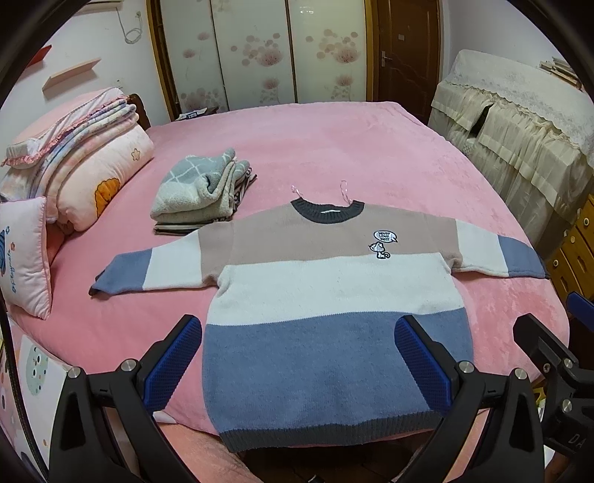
Are the camera and point (x=223, y=303) separated by more than 9.3 in? -> yes
is point (x=325, y=363) further away than 7 in from cam -> yes
Where along the depth axis is point (x=434, y=371), counting from the camera? (in inches) -> 2.6
Which has the lower depth value, point (x=359, y=133) or point (x=410, y=167)? -> point (x=410, y=167)
From the camera, how far is point (x=368, y=138)? (in inches) -> 32.6
How far does the camera sit from point (x=357, y=104)? (in inches) -> 50.4
Estimate the distance that separates point (x=223, y=303) and point (x=434, y=371). (in inches) -> 14.3
